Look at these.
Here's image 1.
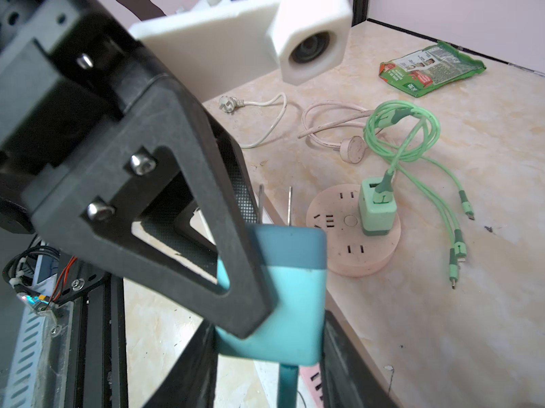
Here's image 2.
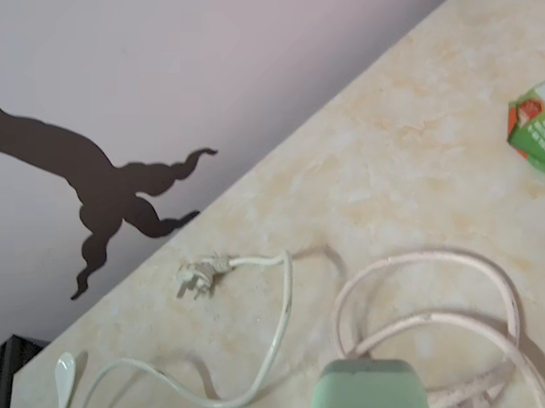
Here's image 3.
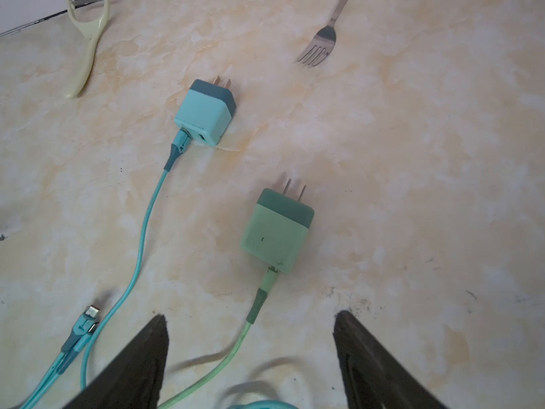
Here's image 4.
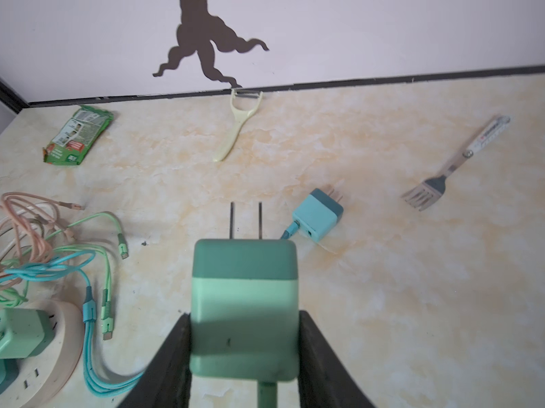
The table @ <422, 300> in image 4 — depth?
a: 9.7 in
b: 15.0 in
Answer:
a
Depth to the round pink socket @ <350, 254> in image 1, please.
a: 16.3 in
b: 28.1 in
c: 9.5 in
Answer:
c
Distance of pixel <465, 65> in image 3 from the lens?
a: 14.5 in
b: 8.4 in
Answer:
b
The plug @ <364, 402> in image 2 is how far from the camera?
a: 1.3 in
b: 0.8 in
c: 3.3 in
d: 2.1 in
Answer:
c
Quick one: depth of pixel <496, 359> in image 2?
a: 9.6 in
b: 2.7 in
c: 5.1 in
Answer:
a
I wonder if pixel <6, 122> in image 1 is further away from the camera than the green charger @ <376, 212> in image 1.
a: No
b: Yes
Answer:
a
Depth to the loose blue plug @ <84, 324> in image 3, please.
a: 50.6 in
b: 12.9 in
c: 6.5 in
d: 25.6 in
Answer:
c
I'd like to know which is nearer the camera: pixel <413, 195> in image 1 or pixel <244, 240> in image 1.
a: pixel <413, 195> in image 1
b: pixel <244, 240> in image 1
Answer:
b
